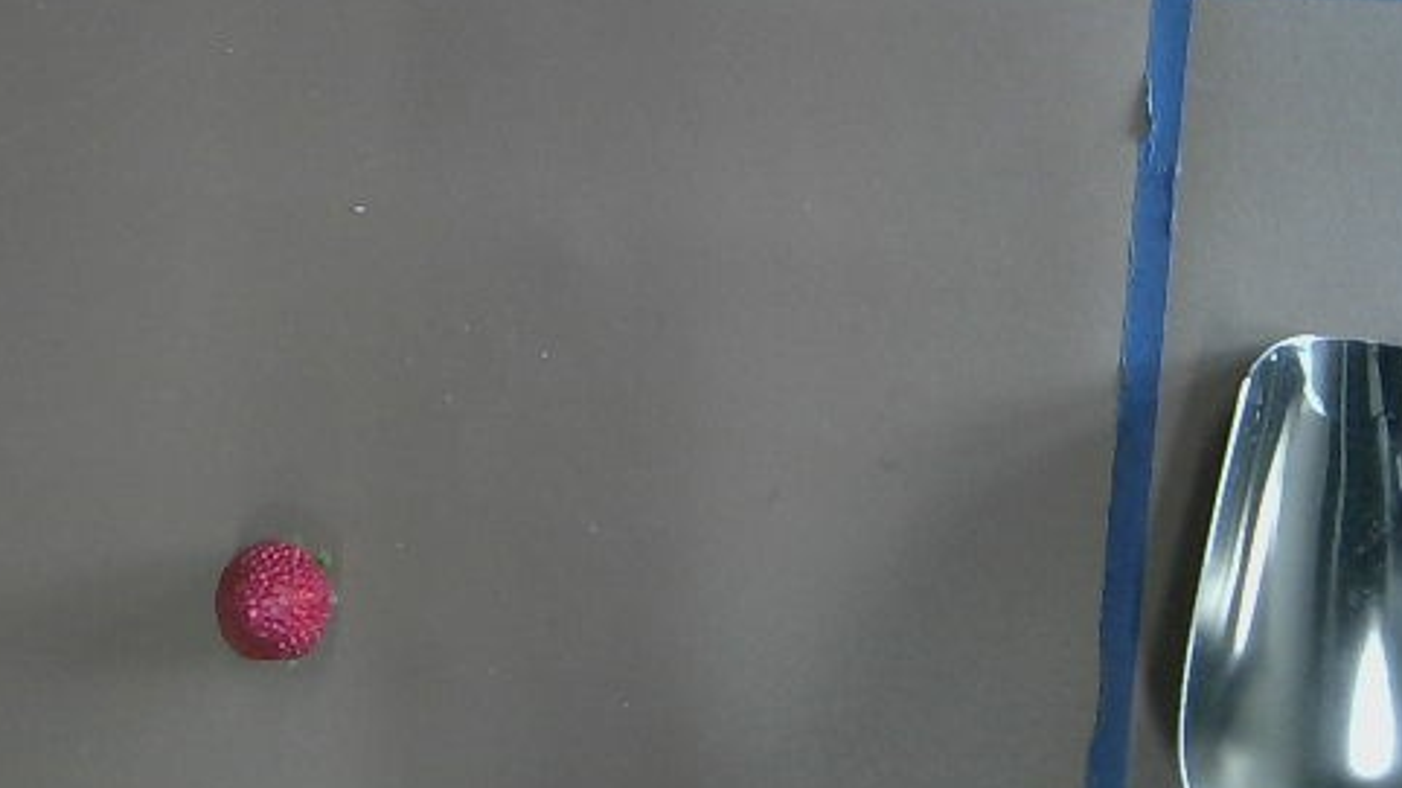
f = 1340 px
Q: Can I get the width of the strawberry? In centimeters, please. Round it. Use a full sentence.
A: A gripper closing on the strawberry needs an opening of about 3 centimeters.
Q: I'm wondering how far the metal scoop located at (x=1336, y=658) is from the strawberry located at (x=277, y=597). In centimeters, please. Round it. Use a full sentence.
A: Measured point to point, the strawberry located at (x=277, y=597) and the metal scoop located at (x=1336, y=658) are 27 centimeters apart.
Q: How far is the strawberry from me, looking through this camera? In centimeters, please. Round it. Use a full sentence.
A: Along the camera's viewing axis, the strawberry is 35 centimeters out.
